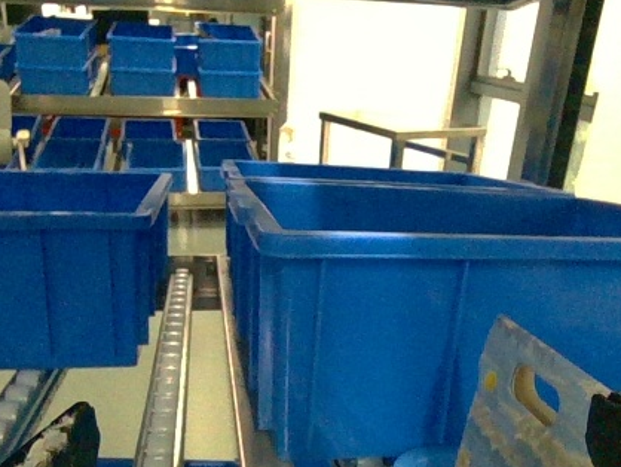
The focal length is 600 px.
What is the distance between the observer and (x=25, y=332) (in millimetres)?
604

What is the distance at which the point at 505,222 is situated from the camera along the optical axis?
0.781 meters

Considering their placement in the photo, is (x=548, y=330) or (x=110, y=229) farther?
(x=110, y=229)

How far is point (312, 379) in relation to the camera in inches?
15.98

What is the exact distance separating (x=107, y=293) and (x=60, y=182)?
16.59 inches

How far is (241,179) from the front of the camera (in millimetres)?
724

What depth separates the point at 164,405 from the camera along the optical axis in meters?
0.561

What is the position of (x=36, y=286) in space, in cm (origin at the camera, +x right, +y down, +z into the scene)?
(-27.8, 5.3, 59.4)

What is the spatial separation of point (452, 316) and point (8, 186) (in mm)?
799

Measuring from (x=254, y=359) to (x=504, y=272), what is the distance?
0.680ft

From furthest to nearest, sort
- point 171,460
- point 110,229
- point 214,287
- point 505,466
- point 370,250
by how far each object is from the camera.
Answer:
point 214,287, point 110,229, point 171,460, point 370,250, point 505,466

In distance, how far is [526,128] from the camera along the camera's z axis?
0.976m

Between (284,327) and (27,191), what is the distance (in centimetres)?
72.0

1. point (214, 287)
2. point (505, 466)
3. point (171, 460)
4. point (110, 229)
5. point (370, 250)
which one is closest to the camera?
point (505, 466)

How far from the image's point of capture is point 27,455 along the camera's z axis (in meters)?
0.079

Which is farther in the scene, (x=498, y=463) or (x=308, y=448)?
(x=308, y=448)

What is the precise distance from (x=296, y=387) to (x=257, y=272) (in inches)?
3.72

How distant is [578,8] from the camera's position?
0.868 metres

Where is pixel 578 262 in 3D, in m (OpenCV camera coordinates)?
(0.191, 0.021, 0.428)

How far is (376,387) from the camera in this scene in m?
0.419

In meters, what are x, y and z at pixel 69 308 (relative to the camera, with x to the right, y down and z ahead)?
(-0.250, 0.078, 0.608)

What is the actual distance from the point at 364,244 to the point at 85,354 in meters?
0.383

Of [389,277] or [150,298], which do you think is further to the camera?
[150,298]
